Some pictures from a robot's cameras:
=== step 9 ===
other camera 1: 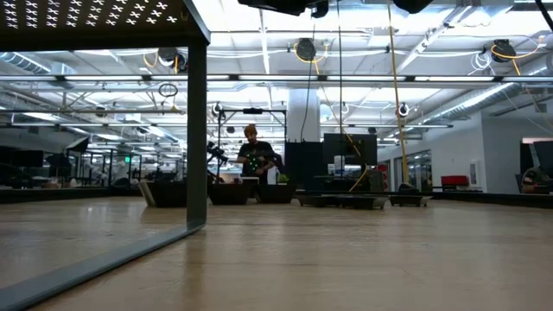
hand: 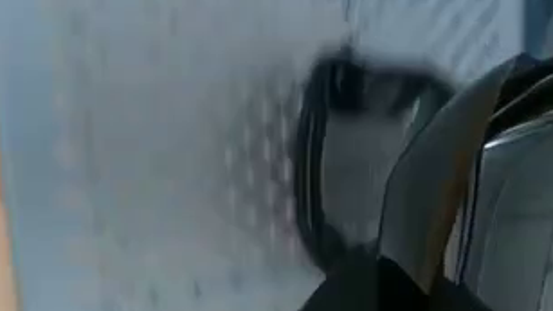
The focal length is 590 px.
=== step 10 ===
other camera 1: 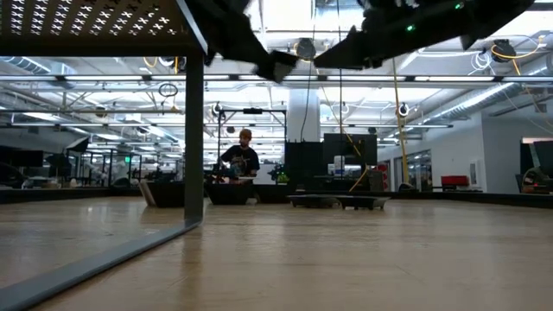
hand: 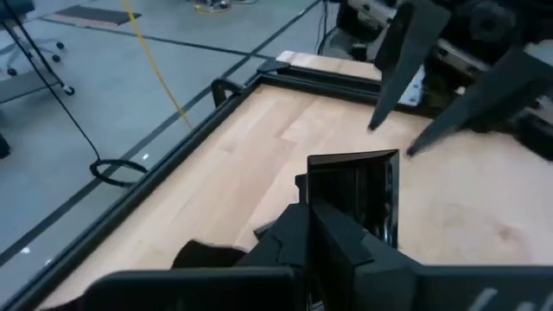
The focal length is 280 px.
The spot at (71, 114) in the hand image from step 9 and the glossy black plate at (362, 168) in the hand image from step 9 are 10.6 centimetres apart.
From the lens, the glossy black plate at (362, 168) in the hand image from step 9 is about 22.3 centimetres away.
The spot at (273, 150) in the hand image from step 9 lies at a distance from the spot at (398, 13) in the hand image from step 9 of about 8.3 centimetres.
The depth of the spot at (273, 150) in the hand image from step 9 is 23.0 centimetres.
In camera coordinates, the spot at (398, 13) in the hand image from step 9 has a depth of 25.1 centimetres.
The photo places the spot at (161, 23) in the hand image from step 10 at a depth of 355.3 centimetres.
